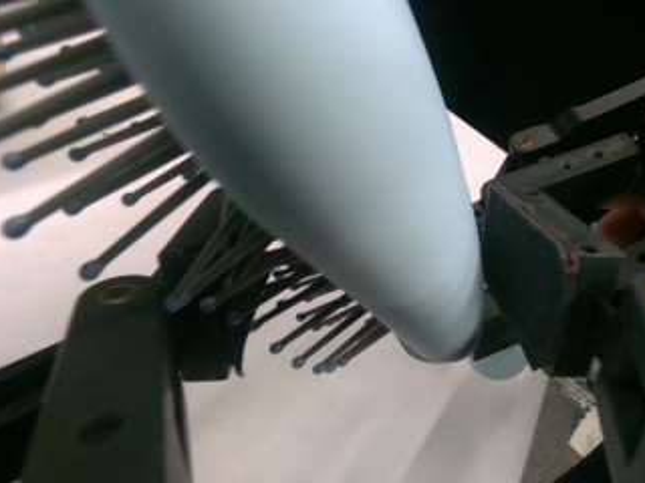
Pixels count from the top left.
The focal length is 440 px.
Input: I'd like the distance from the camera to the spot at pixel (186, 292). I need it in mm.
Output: 78 millimetres.
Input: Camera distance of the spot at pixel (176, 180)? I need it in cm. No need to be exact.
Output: 25 centimetres.
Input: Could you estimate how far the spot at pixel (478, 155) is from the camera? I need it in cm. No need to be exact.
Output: 41 centimetres.
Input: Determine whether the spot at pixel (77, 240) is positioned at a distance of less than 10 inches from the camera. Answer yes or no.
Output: Yes.
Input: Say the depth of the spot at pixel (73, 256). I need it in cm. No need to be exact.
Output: 20 centimetres.
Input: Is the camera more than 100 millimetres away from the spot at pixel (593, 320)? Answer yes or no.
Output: No.
